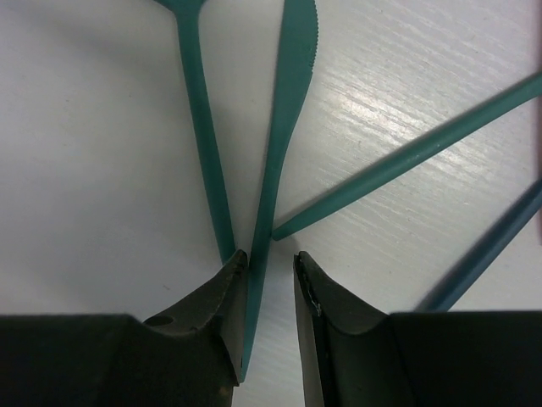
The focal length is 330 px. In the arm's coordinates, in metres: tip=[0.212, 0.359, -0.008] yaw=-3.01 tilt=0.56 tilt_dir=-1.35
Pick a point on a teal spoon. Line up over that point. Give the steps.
Teal spoon: at (224, 239)
Where the gripper would land: (271, 252)
Offset right in the picture ~ -0.021 m
Offset up in the picture ~ 0.007 m
Picture right, in the arm's axes = (cos(yaw), sin(yaw)) = (cos(-3.01), sin(-3.01)) = (-0.991, -0.131)
Picture up, in the arm's axes = (-sin(yaw), cos(yaw)) = (0.131, -0.991)
Move = offset right * picture right + offset up * picture up = -0.021 * (-0.991, -0.131) + 0.007 * (0.131, -0.991) = (0.022, -0.004) m
Target = tip + move = (0.212, 0.359) + (0.022, -0.004) = (0.234, 0.355) m
Length of the move = sqrt(0.022**2 + (-0.004)**2) = 0.022 m
Already lined up (within 0.02 m)? 0.022 >= 0.02, so no
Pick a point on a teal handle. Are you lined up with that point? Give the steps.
Teal handle: at (424, 147)
Where the gripper would land: (271, 252)
Offset right in the picture ~ 0.064 m
Offset up in the picture ~ 0.048 m
Picture right, in the arm's axes = (cos(yaw), sin(yaw)) = (cos(-3.01), sin(-3.01)) = (-0.991, -0.131)
Picture up, in the arm's axes = (-sin(yaw), cos(yaw)) = (0.131, -0.991)
Move = offset right * picture right + offset up * picture up = 0.064 * (-0.991, -0.131) + 0.048 * (0.131, -0.991) = (-0.057, -0.056) m
Target = tip + move = (0.212, 0.359) + (-0.057, -0.056) = (0.155, 0.303) m
Length of the move = sqrt((-0.057)**2 + (-0.056)**2) = 0.080 m
Lined up (within 0.02 m)? 0.080 >= 0.02, so no
